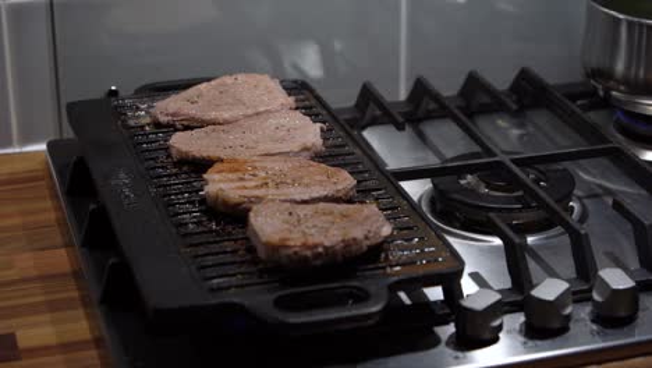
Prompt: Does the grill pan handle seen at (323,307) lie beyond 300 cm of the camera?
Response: No.

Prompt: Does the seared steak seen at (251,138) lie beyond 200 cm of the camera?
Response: No.

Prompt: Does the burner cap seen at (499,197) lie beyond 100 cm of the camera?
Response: Yes.

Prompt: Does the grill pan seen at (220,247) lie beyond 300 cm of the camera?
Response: No.

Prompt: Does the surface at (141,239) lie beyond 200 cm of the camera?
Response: No.

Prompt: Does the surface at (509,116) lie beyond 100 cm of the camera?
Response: Yes.

